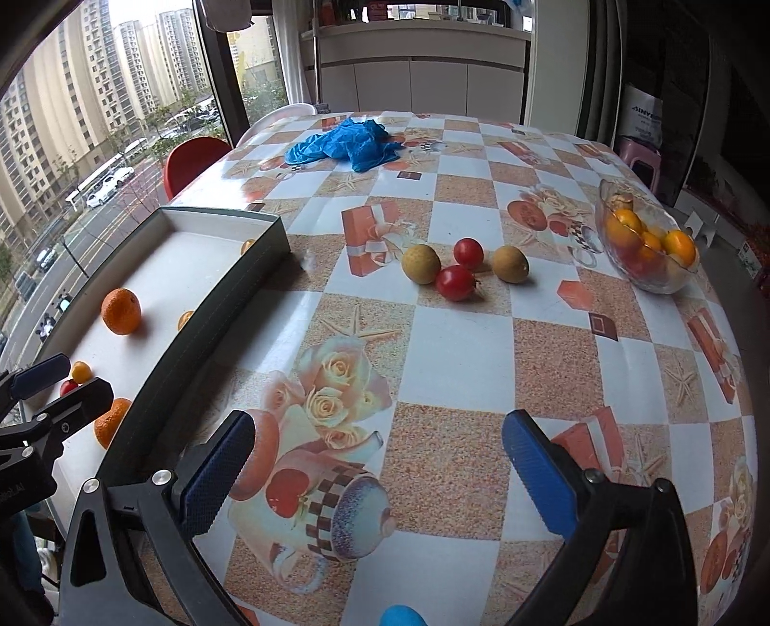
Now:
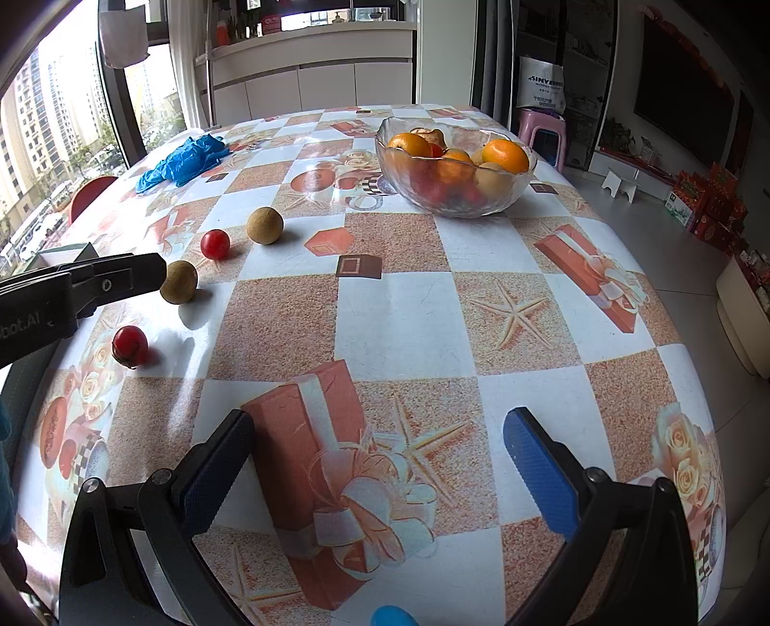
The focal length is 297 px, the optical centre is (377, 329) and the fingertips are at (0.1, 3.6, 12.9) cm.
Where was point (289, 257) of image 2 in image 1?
[551, 303]
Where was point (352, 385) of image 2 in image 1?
[616, 426]
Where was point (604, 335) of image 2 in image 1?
[719, 404]
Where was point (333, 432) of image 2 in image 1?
[608, 459]
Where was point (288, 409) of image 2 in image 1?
[583, 442]
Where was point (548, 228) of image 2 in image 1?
[694, 309]
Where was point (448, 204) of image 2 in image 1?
[648, 281]
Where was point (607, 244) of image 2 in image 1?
[724, 329]
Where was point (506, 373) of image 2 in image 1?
[679, 424]
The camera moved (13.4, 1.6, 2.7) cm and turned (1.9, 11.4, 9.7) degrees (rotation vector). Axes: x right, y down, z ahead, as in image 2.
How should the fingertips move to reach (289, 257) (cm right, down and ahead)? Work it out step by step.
Same point in image 1: (551, 303)
Lens distortion: too large to triangulate
Depth: about 17.5 cm
Right of the camera: about -5.5 cm
Down from the camera: about -4.4 cm
From the fingertips = (right, down, depth) - fingertips = (-5.5, -4.4, 17.5) - (0.1, 3.6, 12.9) = (-5.6, -8.0, 4.6) cm
Between the fingers? no
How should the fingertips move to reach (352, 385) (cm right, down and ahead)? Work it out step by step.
Same point in image 1: (616, 426)
Lens distortion: too large to triangulate
Depth: about 12.4 cm
Right of the camera = (x - centre x) * depth / focal length = (352 - 377) * 12.4 / 297 = -1.0 cm
Down from the camera = (y - centre y) * depth / focal length = (385 - 329) * 12.4 / 297 = 2.3 cm
From the fingertips = (right, down, depth) - fingertips = (-1.0, 2.3, 12.4) - (0.1, 3.6, 12.9) = (-1.1, -1.3, -0.5) cm
Between the fingers? maybe
